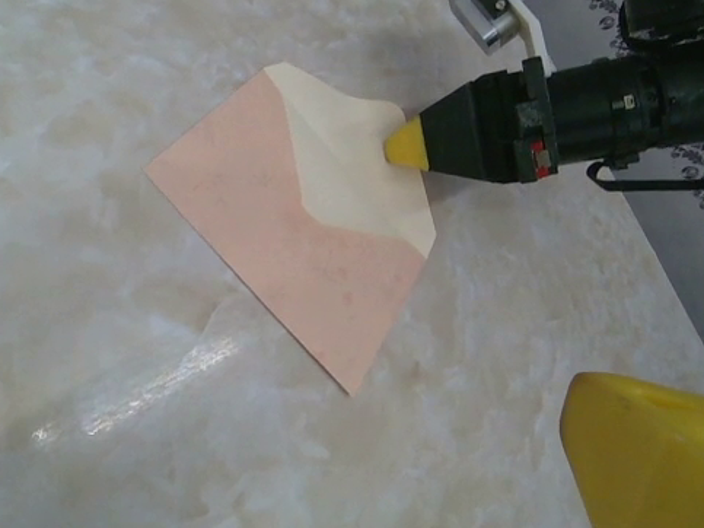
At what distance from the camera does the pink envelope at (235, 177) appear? 0.313 meters.
